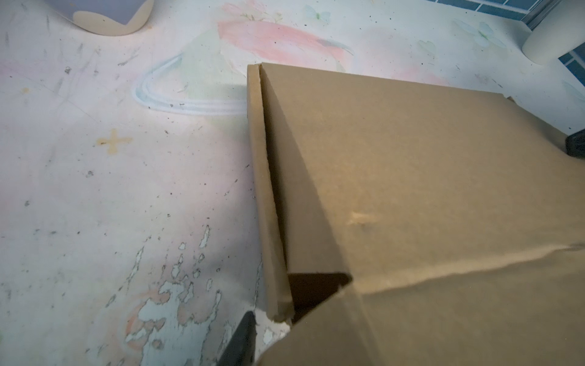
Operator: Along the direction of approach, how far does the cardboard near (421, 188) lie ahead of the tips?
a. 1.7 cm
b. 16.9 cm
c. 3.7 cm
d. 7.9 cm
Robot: a
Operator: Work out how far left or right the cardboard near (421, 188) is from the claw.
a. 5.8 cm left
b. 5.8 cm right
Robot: b
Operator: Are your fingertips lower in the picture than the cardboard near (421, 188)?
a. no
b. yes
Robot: b
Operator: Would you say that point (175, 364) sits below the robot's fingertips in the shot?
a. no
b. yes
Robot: b
